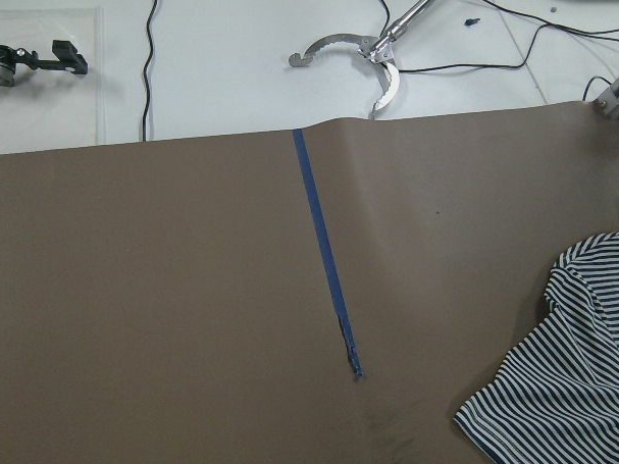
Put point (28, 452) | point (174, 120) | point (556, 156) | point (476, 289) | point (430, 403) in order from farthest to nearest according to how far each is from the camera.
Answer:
point (174, 120)
point (556, 156)
point (476, 289)
point (430, 403)
point (28, 452)

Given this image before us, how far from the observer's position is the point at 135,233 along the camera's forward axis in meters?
0.41

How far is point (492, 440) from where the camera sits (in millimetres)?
380

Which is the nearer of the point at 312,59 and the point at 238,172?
the point at 238,172

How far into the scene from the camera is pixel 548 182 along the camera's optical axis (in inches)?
19.67

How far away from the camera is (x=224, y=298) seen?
40.1cm

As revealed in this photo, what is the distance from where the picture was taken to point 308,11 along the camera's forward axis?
70.5cm

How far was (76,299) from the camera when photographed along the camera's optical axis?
1.263 ft

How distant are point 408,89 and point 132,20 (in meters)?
0.39

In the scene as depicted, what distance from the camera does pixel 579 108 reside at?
1.800 feet

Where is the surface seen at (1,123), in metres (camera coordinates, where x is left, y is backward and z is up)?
(0.360, -0.555, 0.127)

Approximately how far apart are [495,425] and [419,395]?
6.6cm

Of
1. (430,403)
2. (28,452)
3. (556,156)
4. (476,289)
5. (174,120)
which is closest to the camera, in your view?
(28,452)

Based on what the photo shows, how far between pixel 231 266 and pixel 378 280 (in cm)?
13.1

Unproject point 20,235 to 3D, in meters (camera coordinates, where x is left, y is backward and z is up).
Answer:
(0.243, -0.401, -0.003)

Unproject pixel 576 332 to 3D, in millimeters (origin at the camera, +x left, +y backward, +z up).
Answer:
(-245, -433, -93)

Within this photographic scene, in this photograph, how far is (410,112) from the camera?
650mm

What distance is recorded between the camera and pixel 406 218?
1.499ft

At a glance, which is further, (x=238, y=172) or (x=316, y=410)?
(x=238, y=172)

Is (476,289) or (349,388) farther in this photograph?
(476,289)

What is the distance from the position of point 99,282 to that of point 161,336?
6.9 cm

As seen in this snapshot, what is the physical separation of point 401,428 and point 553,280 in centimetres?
20.2

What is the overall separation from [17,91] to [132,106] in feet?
0.45
